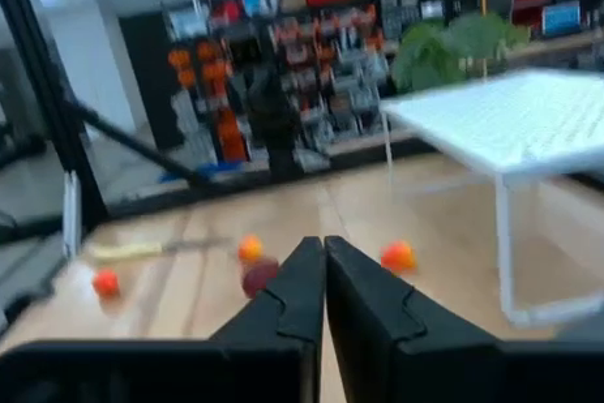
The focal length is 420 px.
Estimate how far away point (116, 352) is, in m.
0.034
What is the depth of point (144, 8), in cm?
399.2
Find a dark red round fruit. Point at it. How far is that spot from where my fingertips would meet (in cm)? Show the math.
Where the fingertips would meet: at (319, 253), depth ≈ 10.9 cm
Dark red round fruit: at (255, 275), depth ≈ 42.2 cm
Forward = object depth − fingertip depth = 42.2 − 10.9 = 31.3 cm
Right of the fingertips ≈ -3.4 cm
Down from the fingertips ≈ 7.6 cm
Total distance = √(forward² + right² + down²) = √(31.3² + (-3.4)² + 7.6²) = 32.4 cm
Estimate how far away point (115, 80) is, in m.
4.221
